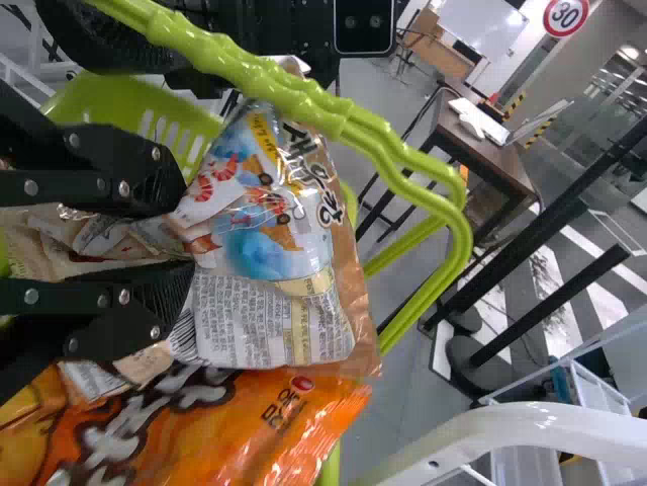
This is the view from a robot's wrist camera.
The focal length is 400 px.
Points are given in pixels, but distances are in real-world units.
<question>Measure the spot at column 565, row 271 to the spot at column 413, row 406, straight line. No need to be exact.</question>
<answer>2.8 m</answer>
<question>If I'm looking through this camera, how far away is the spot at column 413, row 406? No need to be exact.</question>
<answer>1.7 m</answer>
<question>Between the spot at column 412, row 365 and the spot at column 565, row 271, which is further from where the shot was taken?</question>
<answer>the spot at column 565, row 271</answer>
